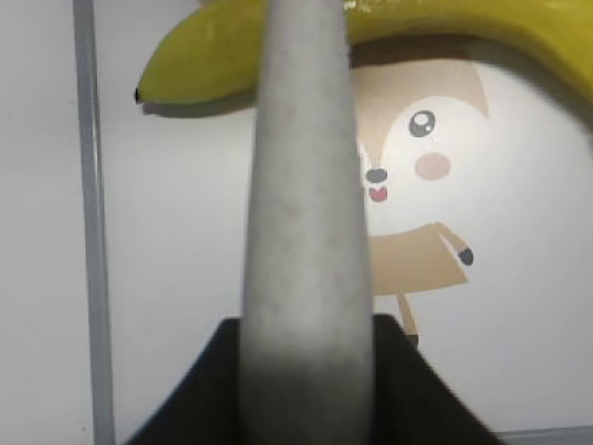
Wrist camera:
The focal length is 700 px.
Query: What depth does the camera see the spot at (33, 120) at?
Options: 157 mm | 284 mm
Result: 284 mm
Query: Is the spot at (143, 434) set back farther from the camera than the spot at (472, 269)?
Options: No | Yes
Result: No
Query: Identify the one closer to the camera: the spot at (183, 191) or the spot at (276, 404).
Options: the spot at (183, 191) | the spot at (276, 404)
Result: the spot at (276, 404)
